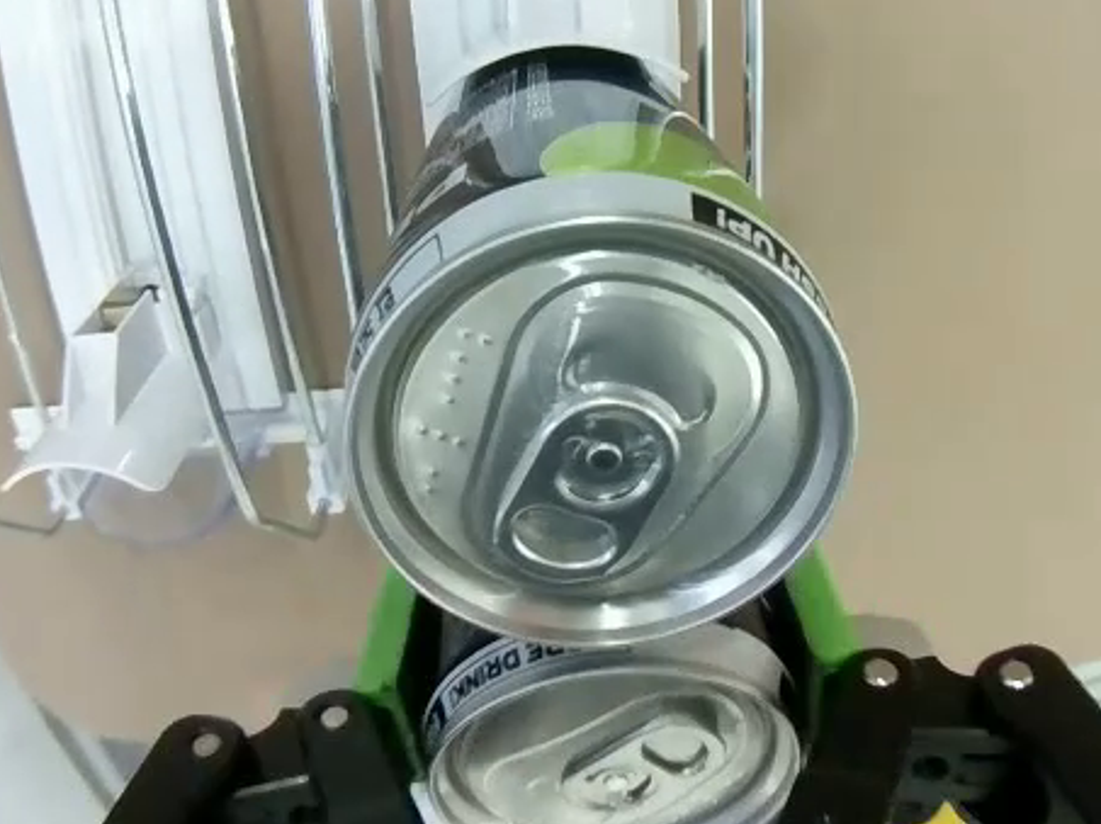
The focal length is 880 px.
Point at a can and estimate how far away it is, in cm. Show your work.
Pixel: (601, 390)
Opposite edges: (387, 274), (850, 459)
Size in pixels = sqrt((850 - 387)^2 + (459 - 274)^2) = 499 px
True size: about 5.3 cm
Depth = focal length * true size / size in pixels = 880 * 5.3 / 499 = 9.3 cm
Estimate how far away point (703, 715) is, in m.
0.108
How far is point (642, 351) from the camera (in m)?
0.087
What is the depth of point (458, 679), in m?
0.110
